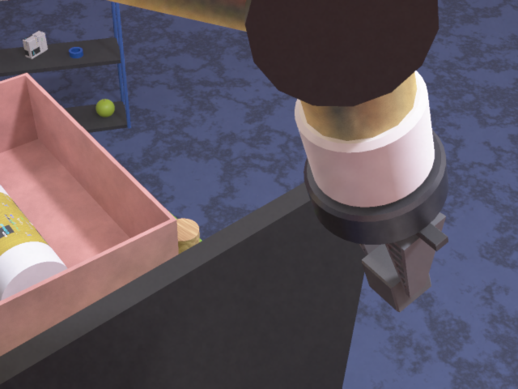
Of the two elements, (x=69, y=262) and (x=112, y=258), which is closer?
(x=112, y=258)

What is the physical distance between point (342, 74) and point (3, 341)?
0.609 meters

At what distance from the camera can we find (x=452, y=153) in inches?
107.08

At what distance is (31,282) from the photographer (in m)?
0.841

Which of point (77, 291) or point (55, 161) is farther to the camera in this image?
point (55, 161)

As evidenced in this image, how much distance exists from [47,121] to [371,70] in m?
0.868

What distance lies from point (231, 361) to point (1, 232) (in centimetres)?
36.4

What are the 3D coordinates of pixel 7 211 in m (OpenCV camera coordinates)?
(-0.312, 0.022, 0.899)

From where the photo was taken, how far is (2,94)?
3.503 ft

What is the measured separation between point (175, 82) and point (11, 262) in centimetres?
225.8

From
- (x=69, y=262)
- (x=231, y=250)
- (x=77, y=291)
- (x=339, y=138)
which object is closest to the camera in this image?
(x=339, y=138)

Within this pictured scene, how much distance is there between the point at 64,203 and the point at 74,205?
0.051 feet

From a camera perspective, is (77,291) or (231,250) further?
(77,291)

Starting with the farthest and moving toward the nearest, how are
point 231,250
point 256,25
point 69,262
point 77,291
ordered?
point 69,262 > point 77,291 > point 231,250 > point 256,25

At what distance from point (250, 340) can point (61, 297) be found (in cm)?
24.8

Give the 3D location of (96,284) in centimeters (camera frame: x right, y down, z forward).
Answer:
(-18.4, 10.2, 82.2)

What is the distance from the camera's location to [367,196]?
0.370 m

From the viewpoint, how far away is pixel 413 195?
0.377m

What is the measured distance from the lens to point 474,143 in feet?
9.094

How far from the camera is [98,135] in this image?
8.932 feet

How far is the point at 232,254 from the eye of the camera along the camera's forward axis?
22.45 inches

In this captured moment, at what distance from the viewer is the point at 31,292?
0.763 m

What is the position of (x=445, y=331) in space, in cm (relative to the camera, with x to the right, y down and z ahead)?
(53.5, 39.4, 207.7)
